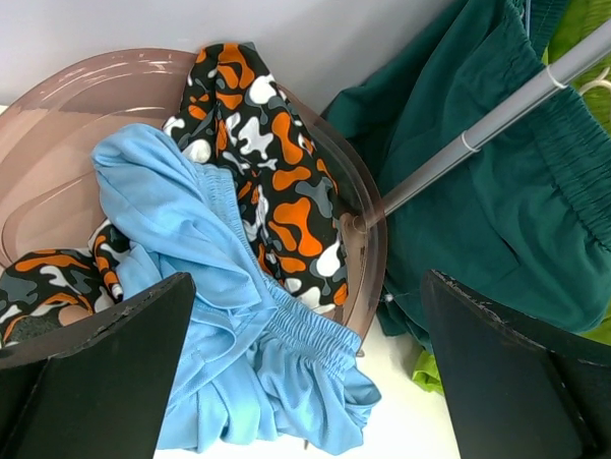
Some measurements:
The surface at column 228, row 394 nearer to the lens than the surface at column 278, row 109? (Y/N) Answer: Y
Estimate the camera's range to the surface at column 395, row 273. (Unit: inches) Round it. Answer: 19
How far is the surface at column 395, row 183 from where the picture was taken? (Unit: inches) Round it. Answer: 19
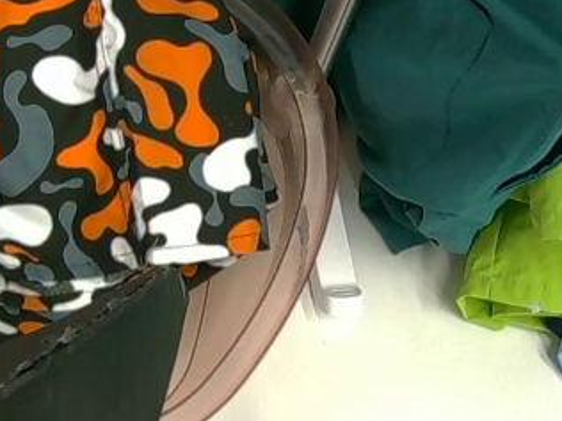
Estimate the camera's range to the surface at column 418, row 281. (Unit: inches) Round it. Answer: 21
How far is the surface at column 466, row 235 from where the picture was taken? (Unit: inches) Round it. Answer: 18
